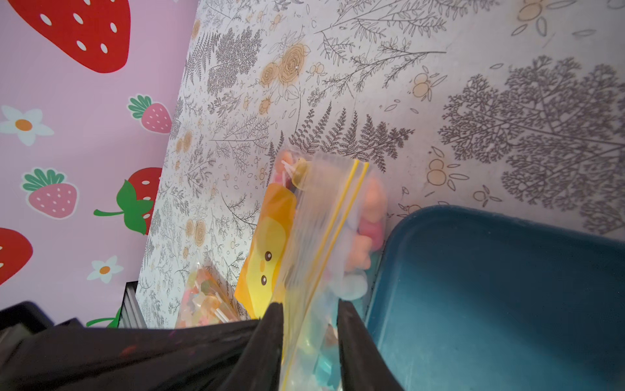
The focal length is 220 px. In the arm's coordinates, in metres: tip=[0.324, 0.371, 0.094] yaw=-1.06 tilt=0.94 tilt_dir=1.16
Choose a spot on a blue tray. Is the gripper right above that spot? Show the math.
Blue tray: at (498, 308)
Going straight down, the gripper lands at: (377, 292)
Error right in the image ~ 0.062 m
Error up in the image ~ -0.002 m
Image right, in the arm's axes = (cos(yaw), sin(yaw)) = (cos(-1.06), sin(-1.06)) = (0.489, -0.872)
Image up, in the arm's axes = (-sin(yaw), cos(yaw)) = (0.872, 0.489)
Move = error right * image right + error up * image up = 0.062 * (0.489, -0.872) + (-0.002) * (0.872, 0.489) = (0.029, -0.055) m
Goal = tip + move = (0.324, 0.371) + (0.029, -0.055) = (0.353, 0.316) m
Length of the move = sqrt(0.029**2 + (-0.055)**2) = 0.062 m
Lined up (within 0.02 m)? 0.062 >= 0.02, so no
